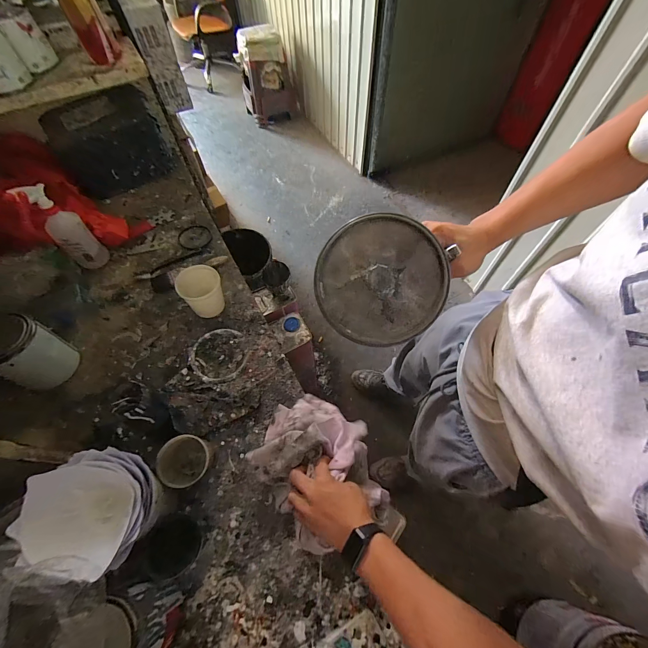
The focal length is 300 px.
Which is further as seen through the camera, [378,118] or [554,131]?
[378,118]

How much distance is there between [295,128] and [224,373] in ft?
7.369

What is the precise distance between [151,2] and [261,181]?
1.158 meters

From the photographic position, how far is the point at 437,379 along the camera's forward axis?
573 mm

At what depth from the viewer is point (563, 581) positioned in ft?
2.989

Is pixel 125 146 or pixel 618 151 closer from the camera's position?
pixel 618 151

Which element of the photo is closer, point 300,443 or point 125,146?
point 300,443

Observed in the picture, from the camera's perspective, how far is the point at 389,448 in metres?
1.184

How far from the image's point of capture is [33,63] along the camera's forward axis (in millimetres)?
634

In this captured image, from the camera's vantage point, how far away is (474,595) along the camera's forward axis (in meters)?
0.889

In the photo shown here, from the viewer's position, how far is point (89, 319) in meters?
0.685

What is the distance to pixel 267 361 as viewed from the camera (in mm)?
651

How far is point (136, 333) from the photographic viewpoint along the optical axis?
0.673 m

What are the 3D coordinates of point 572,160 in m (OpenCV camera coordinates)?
(0.284, -0.187, 0.341)

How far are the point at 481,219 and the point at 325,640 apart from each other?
620 mm

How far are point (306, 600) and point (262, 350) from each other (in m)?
0.432

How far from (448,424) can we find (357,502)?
214 millimetres

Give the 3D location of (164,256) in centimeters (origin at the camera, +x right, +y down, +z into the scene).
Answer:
(-42.1, -17.9, 78.3)

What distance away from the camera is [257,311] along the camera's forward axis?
2.341ft

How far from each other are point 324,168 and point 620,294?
6.939 ft

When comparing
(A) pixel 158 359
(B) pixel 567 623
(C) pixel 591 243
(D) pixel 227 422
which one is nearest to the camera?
(C) pixel 591 243

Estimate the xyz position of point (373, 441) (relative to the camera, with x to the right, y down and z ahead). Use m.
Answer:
(0.201, 0.473, 1.197)

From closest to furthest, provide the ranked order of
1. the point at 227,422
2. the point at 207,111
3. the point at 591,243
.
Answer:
the point at 591,243, the point at 227,422, the point at 207,111
